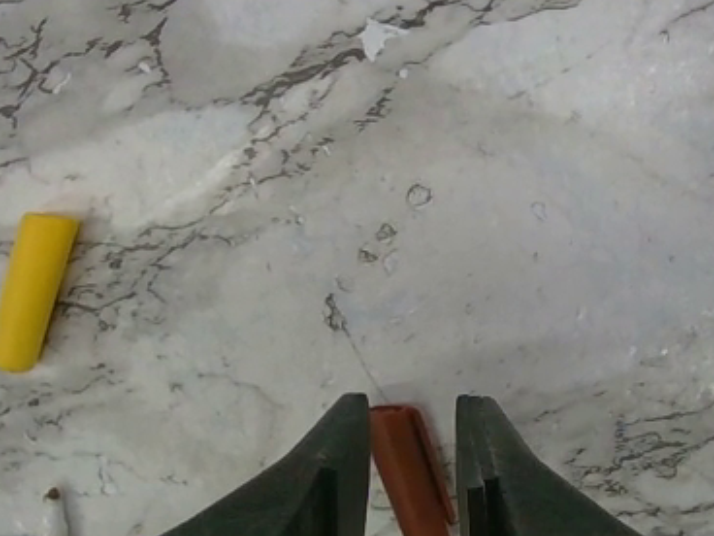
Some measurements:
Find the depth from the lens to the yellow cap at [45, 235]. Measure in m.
0.181 m.
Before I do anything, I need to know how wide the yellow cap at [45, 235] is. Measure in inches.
0.5 in.
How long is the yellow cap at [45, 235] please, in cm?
4.0 cm.
